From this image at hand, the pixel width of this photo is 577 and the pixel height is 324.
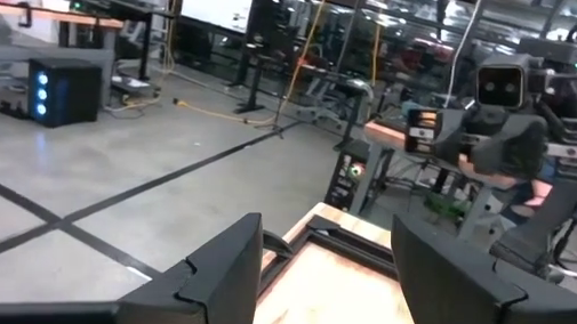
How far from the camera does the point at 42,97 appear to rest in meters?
2.77

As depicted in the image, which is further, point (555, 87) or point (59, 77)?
point (59, 77)

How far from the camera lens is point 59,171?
7.614ft

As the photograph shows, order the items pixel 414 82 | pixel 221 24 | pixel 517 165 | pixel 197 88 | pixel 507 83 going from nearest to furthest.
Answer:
1. pixel 517 165
2. pixel 507 83
3. pixel 414 82
4. pixel 221 24
5. pixel 197 88

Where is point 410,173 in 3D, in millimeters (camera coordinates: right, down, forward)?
(1064, 105, 3207)

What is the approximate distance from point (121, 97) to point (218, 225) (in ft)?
7.38

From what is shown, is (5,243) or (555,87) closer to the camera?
(555,87)

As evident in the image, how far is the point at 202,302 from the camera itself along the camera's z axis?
59 millimetres

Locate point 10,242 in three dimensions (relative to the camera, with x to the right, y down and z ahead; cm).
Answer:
(-124.4, 36.1, 165.5)

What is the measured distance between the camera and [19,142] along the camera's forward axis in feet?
8.34

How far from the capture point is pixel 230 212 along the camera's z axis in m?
2.40

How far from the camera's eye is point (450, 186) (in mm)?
3087

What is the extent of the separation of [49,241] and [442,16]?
448.2cm

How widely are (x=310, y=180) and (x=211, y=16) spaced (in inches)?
109.04

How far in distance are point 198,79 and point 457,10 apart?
355.9cm

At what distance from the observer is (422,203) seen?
2.93 metres

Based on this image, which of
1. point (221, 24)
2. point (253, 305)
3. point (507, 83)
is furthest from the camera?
point (221, 24)

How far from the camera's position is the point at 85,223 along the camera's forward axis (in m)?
1.92

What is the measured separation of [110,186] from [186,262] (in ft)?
8.21

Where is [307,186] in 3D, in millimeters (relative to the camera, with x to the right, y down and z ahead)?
(163, 208, 3134)

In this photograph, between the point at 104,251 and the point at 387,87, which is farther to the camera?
the point at 387,87

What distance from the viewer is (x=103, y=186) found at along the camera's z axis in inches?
90.36

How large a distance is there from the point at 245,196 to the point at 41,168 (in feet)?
4.24
